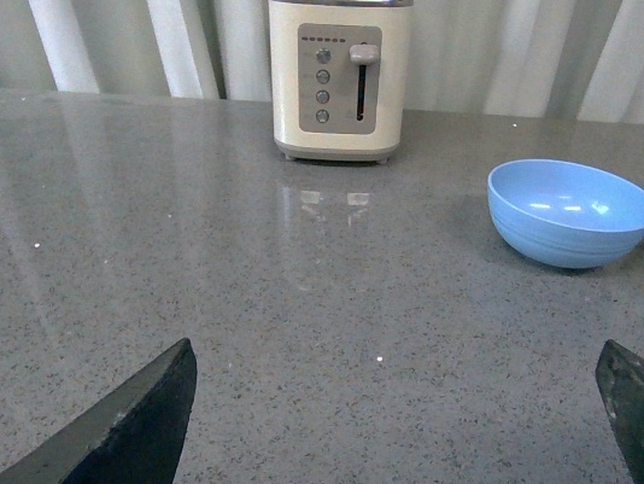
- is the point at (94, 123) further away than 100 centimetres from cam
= no
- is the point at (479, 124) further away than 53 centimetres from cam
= yes
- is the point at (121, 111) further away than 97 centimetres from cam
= no
